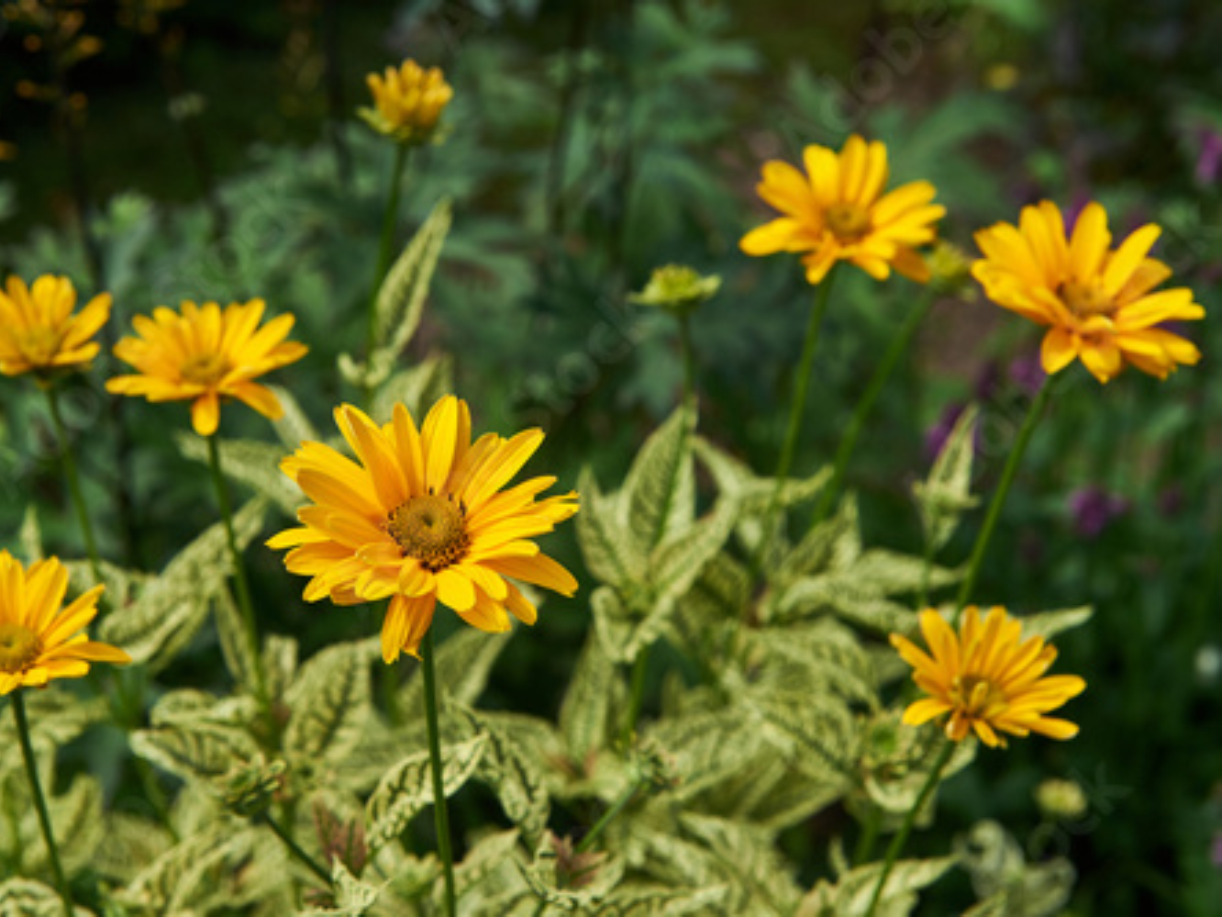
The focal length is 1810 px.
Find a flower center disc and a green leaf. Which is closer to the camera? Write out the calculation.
Flower center disc: at (430, 530), depth: about 38.3 cm
Green leaf: at (403, 301), depth: about 51.2 cm
Depths: 38.3 < 51.2
Answer: flower center disc
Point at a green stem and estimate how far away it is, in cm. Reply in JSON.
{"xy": [238, 574], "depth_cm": 45.1}
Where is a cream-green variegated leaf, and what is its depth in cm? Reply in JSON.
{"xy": [416, 788], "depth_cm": 43.3}
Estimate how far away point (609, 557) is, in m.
0.51
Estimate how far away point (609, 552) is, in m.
0.51
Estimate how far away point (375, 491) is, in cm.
39.0
